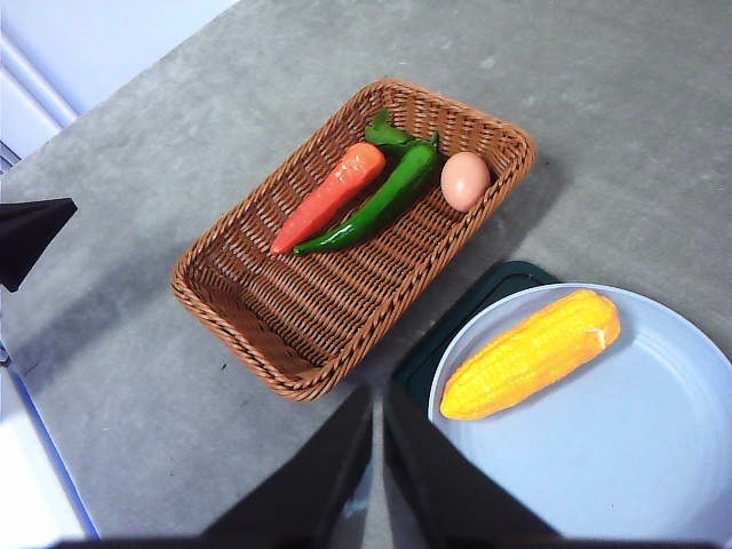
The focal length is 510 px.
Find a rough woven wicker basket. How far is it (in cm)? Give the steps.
Position in the image: (301, 319)
Endpoints: (231, 349), (468, 107)
Apparent size = √((468 − 231)² + (349 − 107)²) = 339 px
Real size ≈ 28.4 cm
Depth = focal length × real size ÷ apparent size = 510 × 28.4 ÷ 339 = 42.7 cm
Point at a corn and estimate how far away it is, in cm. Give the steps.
Position in the image: (563, 336)
Endpoints: (440, 410), (615, 305)
Apparent size = √((615 − 440)² + (410 − 305)²) = 204 px
Real size ≈ 13.7 cm
Depth = focal length × real size ÷ apparent size = 510 × 13.7 ÷ 204 = 34.2 cm
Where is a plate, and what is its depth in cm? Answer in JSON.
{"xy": [615, 452], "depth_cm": 33.7}
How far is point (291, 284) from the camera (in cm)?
46.7
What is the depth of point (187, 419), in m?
0.433
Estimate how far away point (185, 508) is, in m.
0.394
